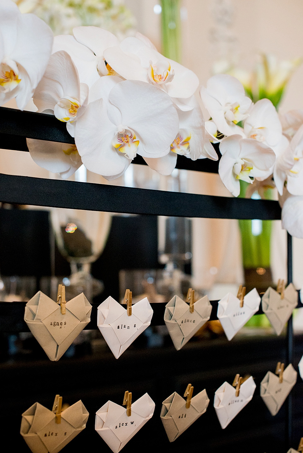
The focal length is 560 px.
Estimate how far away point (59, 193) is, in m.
0.502
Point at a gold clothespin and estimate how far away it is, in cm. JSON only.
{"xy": [62, 298], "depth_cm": 51.1}
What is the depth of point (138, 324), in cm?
54.8
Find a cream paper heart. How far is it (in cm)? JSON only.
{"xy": [56, 322], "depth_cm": 50.4}
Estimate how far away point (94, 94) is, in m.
0.508
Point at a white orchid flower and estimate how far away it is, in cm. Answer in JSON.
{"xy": [124, 125], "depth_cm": 51.3}
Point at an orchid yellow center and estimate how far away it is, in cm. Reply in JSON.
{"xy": [126, 142], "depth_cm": 51.2}
